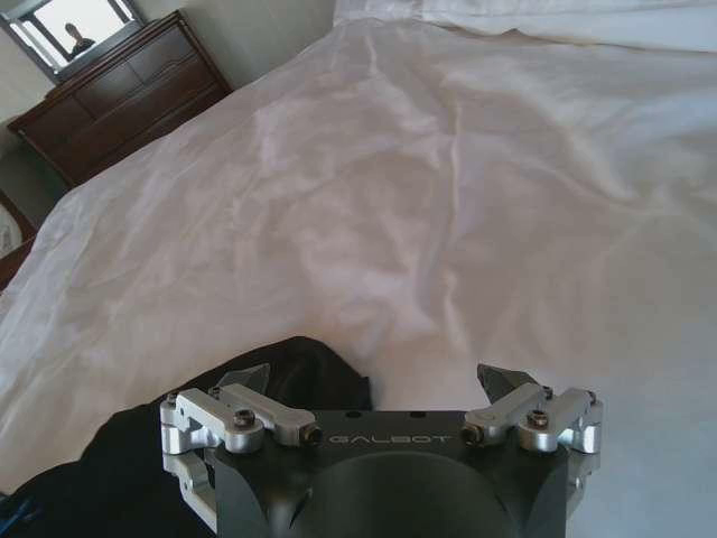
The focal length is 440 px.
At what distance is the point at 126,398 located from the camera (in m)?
0.425

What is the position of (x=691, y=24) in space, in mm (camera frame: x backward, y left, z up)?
(-382, -297, 217)

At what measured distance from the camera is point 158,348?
46.0cm

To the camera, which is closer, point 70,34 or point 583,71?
point 583,71

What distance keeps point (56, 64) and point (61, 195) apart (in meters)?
0.802

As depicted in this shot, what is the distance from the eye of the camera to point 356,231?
0.448m

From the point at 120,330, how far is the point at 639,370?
0.527 m

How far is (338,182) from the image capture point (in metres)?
0.528

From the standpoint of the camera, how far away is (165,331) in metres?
0.478

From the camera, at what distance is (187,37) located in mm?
2431

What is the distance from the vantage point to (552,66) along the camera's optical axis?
0.479 m

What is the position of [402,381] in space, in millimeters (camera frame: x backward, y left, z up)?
(-303, -34, -76)

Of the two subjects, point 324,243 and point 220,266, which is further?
point 220,266

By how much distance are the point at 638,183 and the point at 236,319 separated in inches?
14.25

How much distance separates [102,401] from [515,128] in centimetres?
50.1

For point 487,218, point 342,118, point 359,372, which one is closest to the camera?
point 359,372

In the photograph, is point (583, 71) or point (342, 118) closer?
point (583, 71)

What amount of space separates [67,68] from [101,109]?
517 mm

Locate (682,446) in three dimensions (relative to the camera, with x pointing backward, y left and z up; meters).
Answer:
(-0.200, -0.152, -0.081)

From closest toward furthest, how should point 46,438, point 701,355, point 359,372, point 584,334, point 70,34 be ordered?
1. point 701,355
2. point 584,334
3. point 359,372
4. point 46,438
5. point 70,34

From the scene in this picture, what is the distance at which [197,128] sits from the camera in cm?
111.8

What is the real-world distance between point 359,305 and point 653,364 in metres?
0.214

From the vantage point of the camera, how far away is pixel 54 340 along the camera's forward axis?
59.2 centimetres
